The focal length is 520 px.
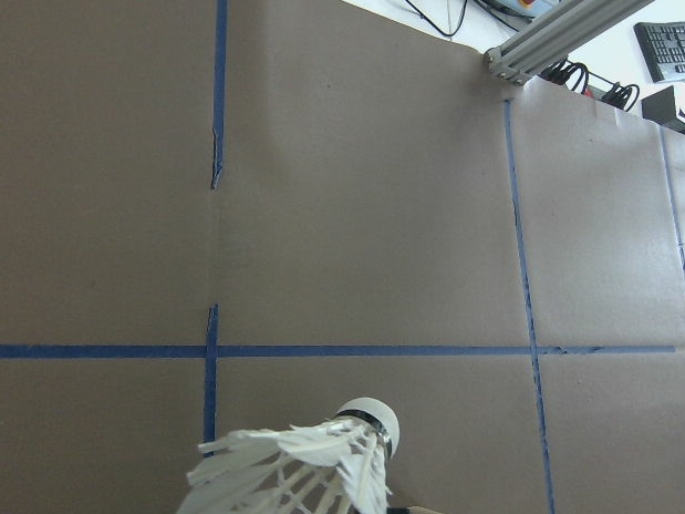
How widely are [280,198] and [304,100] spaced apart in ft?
0.380

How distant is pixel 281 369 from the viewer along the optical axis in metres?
0.466

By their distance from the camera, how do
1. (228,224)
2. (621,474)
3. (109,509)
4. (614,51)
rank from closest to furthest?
1. (109,509)
2. (228,224)
3. (621,474)
4. (614,51)

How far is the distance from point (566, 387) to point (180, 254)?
19.19 inches

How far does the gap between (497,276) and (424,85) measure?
0.247 metres

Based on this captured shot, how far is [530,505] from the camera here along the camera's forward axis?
0.570 m

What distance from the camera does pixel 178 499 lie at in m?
0.401

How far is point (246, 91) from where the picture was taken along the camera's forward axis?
20.11 inches

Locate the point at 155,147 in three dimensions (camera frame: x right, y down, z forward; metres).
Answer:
(-0.163, -0.095, 0.454)

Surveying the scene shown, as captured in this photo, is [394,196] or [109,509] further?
[394,196]

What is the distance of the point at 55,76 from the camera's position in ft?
1.399

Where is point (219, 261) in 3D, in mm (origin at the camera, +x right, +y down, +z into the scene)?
(-109, 4, 460)

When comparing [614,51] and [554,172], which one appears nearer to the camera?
[554,172]

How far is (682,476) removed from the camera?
71.2 cm

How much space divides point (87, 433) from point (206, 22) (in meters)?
0.381

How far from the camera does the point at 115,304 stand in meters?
0.411

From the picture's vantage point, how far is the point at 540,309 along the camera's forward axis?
649 mm

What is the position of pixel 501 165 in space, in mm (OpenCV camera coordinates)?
(206, -118, 672)

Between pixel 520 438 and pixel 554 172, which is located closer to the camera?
pixel 520 438

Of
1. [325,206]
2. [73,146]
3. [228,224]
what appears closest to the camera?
[73,146]

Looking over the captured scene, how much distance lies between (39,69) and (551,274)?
0.601 meters

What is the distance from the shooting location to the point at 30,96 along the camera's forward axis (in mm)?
413

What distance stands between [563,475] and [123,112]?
0.609 meters
